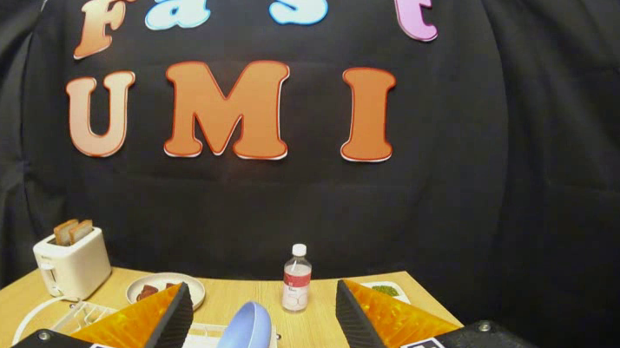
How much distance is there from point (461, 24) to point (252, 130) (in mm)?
880

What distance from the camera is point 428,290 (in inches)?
33.79

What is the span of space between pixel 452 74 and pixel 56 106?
134.6 centimetres

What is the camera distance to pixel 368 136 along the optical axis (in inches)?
30.98

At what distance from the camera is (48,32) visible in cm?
58.2

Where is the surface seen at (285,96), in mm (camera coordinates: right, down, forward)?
(-62, -241, 746)

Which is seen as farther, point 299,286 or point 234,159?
point 234,159

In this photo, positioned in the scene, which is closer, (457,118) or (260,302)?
(260,302)

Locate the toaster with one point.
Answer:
(72, 261)

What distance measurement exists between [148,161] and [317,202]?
19.76 inches

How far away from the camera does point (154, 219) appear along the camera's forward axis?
740 mm

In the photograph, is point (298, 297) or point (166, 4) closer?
point (298, 297)

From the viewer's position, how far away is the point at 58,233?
443 millimetres

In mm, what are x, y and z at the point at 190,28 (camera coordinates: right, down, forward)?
(-337, -507, 691)

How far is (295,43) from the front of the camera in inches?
28.97

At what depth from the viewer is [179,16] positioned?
0.684 meters

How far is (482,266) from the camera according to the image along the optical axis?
0.803 m

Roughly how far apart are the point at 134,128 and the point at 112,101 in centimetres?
13.2
